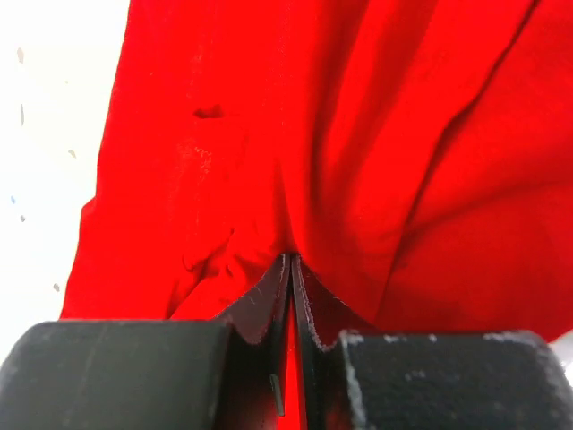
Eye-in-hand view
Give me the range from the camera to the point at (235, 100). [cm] approx. 15.6 cm
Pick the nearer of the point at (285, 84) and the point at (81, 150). the point at (285, 84)
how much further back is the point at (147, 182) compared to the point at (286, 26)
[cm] approx. 6.3 cm
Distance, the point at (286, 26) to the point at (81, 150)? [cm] approx. 17.8 cm
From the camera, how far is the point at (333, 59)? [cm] approx. 12.9 cm
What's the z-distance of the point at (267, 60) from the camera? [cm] approx. 14.2 cm
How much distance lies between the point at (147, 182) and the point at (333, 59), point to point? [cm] approx. 12.2 cm
